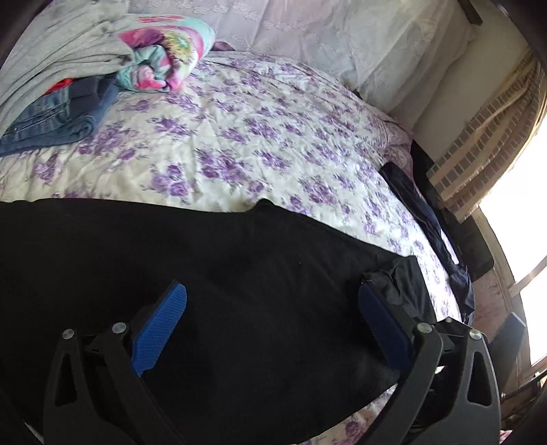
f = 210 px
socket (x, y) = can't see any socket
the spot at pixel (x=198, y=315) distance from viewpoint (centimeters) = 13.0
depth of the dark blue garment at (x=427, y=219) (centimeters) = 51.6
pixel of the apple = not in this picture
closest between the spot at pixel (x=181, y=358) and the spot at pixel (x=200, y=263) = spot at pixel (x=181, y=358)
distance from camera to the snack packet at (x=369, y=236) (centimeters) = not in the image
